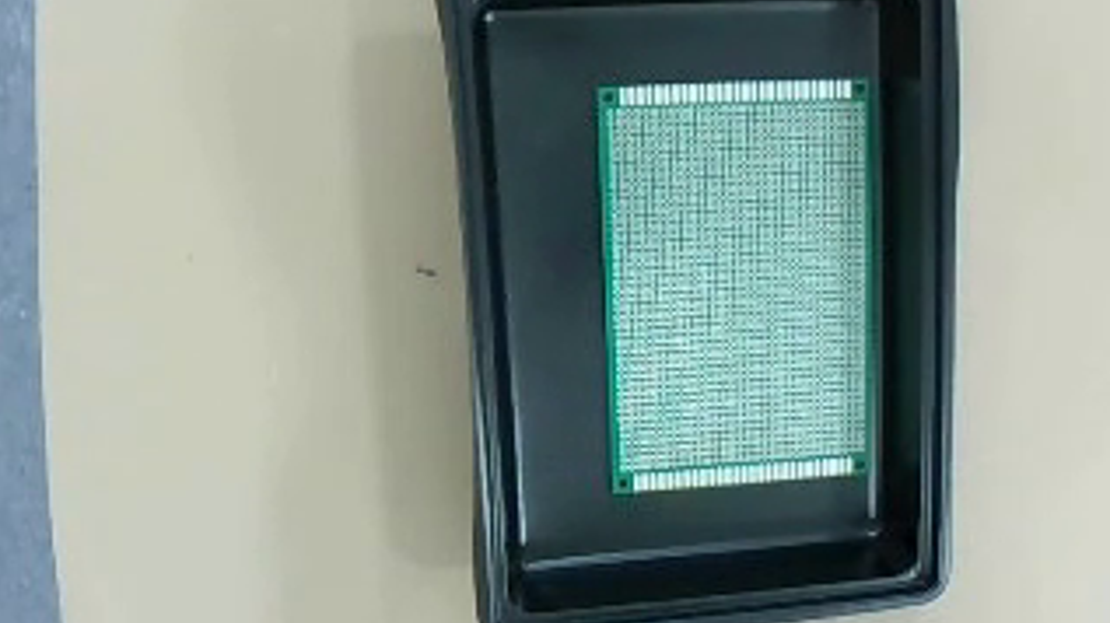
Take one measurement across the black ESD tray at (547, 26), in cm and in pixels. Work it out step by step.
Real size ≈ 13.1 cm
Edge pixels: (470, 301), (949, 268)
Size in the image = √((949 - 470)² + (301 - 268)²) = 480 px
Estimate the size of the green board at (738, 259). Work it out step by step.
Real size ≈ 11.9 cm
Edge pixels: (733, 82), (745, 484)
Size in the image = √((745 - 733)² + (484 - 82)²) = 402 px
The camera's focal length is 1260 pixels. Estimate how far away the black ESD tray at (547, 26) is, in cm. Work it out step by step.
Depth = focal length × real size / size in the image = 1260 × 13.1 / 480 = 34.4 cm
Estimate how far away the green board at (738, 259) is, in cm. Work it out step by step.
Depth = focal length × real size / size in the image = 1260 × 11.9 / 402 = 37.3 cm
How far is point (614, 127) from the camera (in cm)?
34.6
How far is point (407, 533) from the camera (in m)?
0.372
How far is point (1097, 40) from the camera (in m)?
0.354
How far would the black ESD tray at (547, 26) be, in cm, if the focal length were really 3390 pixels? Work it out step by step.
Depth = focal length × real size / size in the image = 3390 × 13.1 / 480 = 92.5 cm
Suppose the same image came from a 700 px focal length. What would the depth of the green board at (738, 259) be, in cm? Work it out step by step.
Depth = focal length × real size / size in the image = 700 × 11.9 / 402 = 20.7 cm
